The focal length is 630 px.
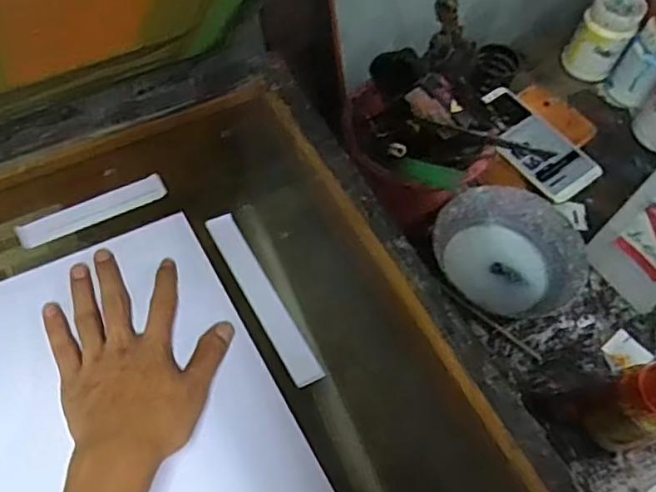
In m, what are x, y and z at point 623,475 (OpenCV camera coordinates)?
(0.283, 0.224, 0.623)

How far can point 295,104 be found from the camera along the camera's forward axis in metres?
0.615

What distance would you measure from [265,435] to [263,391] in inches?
1.25

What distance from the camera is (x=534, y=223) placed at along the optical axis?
2.344ft

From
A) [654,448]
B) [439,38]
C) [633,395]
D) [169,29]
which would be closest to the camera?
[169,29]

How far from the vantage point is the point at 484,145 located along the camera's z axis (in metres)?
0.650

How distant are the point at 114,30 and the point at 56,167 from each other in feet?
0.570

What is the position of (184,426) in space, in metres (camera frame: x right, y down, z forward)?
(-0.097, 0.122, 0.407)

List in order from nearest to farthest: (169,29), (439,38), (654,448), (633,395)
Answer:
(169,29) → (633,395) → (654,448) → (439,38)

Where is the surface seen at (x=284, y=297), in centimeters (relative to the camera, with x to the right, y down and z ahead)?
(-4.3, 5.0, 60.2)

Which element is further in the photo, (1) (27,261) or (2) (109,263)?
(1) (27,261)

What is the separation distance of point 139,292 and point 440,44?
0.439 m

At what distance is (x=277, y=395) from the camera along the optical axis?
45.9 cm

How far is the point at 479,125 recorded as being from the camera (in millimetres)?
637

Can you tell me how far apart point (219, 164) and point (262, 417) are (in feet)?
1.036

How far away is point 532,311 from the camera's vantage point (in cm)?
65.0

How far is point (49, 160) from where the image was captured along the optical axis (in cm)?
55.3

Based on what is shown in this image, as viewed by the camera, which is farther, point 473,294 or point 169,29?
point 473,294

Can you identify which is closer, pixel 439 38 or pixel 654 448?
pixel 654 448

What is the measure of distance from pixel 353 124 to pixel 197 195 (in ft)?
0.584

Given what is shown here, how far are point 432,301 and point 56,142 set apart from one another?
1.185 feet

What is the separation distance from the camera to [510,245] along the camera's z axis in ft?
2.384

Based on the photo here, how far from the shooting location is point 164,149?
649 millimetres
